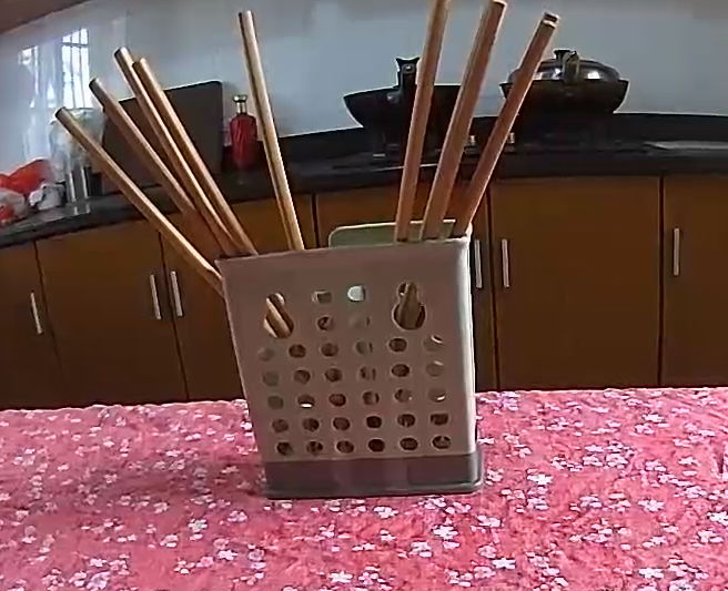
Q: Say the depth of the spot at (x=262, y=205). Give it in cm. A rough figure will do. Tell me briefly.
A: The camera is 152 cm from the spot at (x=262, y=205).
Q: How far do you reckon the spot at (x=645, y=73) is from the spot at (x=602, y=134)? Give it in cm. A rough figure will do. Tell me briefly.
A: Around 38 cm, point to point.
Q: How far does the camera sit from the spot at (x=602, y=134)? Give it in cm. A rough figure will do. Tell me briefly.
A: I'd estimate 165 cm.
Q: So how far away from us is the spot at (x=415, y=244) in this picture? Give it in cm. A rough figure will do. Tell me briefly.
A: 34 cm.
